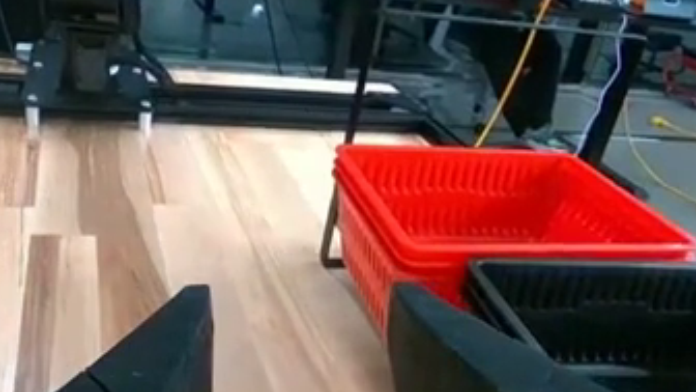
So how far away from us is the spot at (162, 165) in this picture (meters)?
approximately 0.57 metres

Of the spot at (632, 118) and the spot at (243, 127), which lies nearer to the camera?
the spot at (243, 127)

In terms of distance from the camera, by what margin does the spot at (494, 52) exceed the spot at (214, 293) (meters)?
approximately 2.32 metres

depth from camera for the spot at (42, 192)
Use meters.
approximately 0.48 metres

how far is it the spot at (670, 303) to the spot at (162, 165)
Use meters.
approximately 0.39 metres

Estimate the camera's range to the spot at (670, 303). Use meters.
approximately 0.33 metres

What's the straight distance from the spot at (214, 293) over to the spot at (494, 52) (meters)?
approximately 2.49 metres

